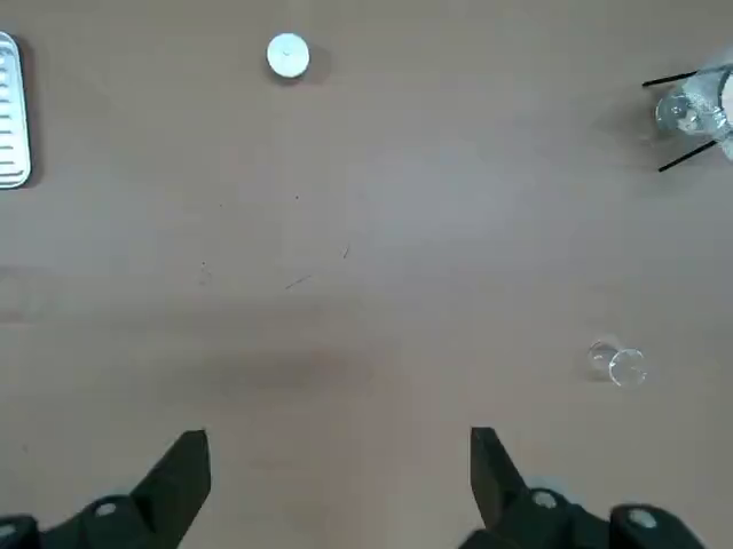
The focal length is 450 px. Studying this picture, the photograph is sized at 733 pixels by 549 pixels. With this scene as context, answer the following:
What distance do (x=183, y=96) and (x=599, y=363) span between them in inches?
26.74

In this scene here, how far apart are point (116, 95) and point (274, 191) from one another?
24.6cm

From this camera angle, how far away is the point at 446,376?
620 mm

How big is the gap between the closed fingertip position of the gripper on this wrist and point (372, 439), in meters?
0.500

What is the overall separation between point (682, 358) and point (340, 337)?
19.03 inches

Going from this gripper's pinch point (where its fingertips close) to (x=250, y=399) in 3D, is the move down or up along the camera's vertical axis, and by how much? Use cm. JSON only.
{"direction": "down", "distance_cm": 11.8}

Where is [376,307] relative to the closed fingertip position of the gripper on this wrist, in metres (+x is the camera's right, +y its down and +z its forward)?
(0.020, -0.012, 0.457)

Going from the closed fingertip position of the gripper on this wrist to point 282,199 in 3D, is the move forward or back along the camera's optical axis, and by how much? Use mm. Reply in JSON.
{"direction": "forward", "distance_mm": 445}

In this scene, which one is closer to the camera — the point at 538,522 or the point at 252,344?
the point at 538,522

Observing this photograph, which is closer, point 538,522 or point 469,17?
point 538,522

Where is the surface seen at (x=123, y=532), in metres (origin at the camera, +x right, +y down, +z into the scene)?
(-0.049, 0.051, 0.088)

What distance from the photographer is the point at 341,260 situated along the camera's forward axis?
0.607 m

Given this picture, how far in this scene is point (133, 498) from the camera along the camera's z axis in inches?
4.16

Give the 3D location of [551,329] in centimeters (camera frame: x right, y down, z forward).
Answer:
(25.6, 7.5, 61.8)

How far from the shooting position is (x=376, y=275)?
60.9cm

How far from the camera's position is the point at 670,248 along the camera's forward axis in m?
0.613

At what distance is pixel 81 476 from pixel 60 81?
1.785 feet

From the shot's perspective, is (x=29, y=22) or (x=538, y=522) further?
(x=29, y=22)

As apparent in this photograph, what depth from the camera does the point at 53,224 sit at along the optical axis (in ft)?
1.962

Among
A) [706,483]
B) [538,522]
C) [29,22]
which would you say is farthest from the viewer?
[706,483]

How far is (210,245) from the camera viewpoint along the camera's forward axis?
603 mm

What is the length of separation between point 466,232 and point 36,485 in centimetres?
70.0

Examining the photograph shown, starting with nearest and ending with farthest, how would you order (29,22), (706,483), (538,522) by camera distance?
(538,522) < (29,22) < (706,483)

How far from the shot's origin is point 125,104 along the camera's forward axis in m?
0.589

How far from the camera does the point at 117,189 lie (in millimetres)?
596

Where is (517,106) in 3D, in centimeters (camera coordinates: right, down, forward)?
(20.2, -23.0, 59.7)

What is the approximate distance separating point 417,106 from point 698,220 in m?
0.420
